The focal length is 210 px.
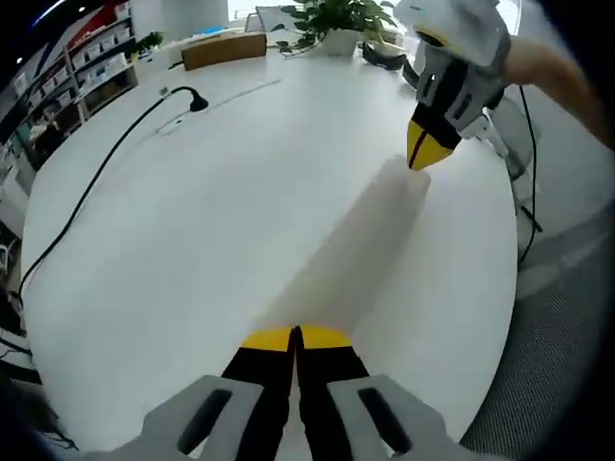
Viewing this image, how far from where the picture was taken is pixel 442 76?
4.86 inches

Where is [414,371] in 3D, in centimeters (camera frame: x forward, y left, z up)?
(13.0, -8.9, -11.7)

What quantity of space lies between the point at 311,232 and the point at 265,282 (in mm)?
61

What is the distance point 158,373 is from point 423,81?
1.165 feet

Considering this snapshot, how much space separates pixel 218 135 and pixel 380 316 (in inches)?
11.81

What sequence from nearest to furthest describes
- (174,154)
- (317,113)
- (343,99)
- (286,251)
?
(286,251), (174,154), (317,113), (343,99)

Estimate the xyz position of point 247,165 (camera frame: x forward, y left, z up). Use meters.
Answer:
(0.232, 0.070, 0.076)

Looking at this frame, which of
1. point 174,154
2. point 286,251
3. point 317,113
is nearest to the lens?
point 286,251

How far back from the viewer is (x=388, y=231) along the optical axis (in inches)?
7.75

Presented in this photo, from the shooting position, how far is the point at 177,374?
0.379 feet

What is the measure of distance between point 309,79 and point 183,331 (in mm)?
521

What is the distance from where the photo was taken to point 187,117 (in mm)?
297

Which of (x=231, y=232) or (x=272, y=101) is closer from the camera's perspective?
(x=231, y=232)

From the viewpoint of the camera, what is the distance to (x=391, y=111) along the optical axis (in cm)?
34.4

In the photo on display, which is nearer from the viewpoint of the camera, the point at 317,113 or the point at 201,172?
the point at 201,172

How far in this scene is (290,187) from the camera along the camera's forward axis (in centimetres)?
21.8

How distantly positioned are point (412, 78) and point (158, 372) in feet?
2.630

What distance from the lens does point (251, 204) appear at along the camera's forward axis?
20.4 centimetres

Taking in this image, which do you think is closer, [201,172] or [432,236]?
[432,236]

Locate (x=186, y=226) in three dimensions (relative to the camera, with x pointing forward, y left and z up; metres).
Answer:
(0.185, 0.120, 0.004)

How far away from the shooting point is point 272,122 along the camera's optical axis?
0.936 ft

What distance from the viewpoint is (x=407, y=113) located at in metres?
0.351

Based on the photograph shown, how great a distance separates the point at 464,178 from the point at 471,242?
4.93 inches
